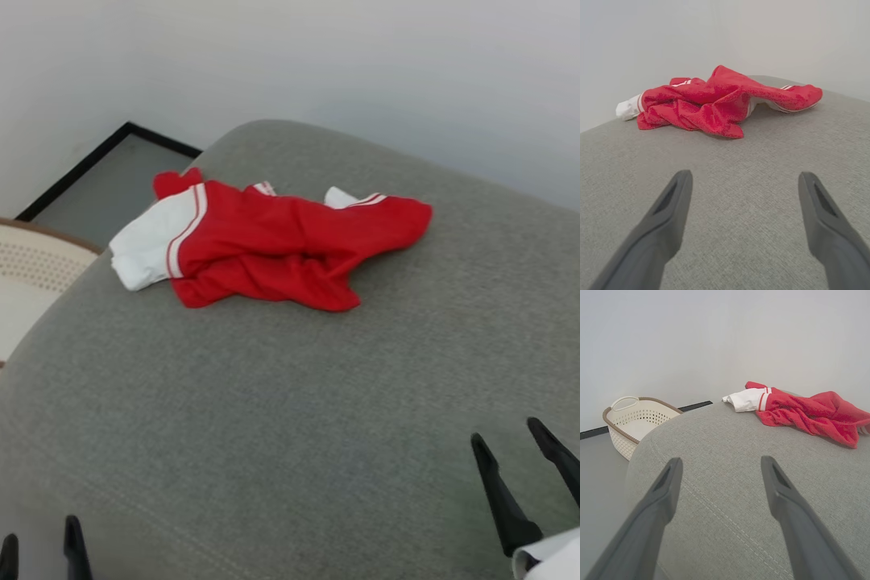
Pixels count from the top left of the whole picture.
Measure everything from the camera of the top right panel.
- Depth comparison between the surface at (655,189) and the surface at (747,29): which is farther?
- the surface at (747,29)
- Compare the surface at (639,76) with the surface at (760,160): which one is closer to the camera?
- the surface at (760,160)
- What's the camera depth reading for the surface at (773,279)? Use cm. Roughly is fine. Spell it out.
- nineteen centimetres
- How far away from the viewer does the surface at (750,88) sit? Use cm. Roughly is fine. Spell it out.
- thirty-four centimetres
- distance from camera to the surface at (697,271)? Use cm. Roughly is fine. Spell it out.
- twenty-one centimetres
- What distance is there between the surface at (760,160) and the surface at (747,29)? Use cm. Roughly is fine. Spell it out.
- sixty-nine centimetres
